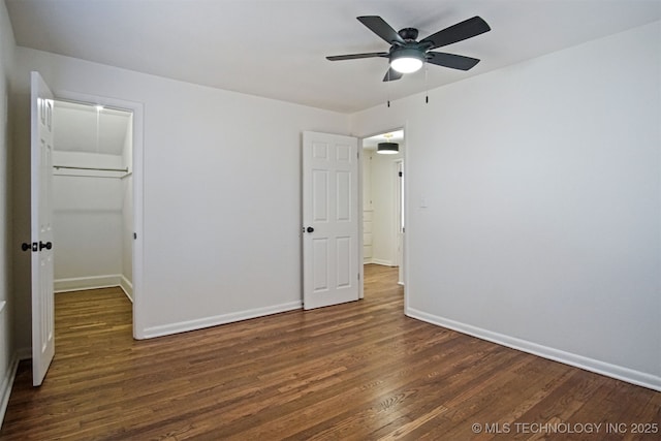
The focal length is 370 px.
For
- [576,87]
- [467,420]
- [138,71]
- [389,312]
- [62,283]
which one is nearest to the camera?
[467,420]

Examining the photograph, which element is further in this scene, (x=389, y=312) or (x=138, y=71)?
(x=389, y=312)

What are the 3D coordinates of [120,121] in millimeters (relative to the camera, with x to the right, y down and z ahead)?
(-2878, -1358, 5066)

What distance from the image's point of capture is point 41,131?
2.58m

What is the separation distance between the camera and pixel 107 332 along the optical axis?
11.8 ft

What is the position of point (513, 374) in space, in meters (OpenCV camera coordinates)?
(1.32, 1.11, 2.67)

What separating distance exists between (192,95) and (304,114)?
1.32m

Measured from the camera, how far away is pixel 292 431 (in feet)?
6.50

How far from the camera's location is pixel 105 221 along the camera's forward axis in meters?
5.73

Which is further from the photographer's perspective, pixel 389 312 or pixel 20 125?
pixel 389 312

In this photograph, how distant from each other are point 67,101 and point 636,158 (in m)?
4.39

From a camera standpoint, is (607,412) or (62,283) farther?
(62,283)

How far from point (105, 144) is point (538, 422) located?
6.04 metres

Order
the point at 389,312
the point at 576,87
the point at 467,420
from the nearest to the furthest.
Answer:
the point at 467,420 < the point at 576,87 < the point at 389,312

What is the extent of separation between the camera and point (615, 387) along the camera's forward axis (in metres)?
2.48

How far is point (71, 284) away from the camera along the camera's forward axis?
5438mm

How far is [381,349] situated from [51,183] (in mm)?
3018

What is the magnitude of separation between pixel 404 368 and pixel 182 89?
10.5 ft

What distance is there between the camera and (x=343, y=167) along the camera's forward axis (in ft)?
15.4

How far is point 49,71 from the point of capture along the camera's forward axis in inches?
118

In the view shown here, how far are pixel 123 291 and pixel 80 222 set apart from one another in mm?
1257

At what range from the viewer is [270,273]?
422 centimetres

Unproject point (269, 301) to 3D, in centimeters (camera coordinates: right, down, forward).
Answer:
(-70, 92, 421)
